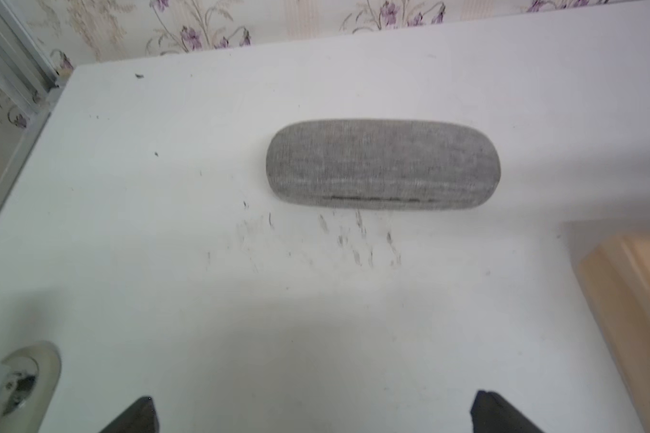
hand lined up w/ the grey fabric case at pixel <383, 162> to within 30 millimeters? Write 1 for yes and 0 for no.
0
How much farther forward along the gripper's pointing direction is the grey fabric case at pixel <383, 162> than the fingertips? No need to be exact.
14 centimeters
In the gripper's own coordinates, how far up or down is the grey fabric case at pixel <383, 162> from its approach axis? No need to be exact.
up 3 centimeters
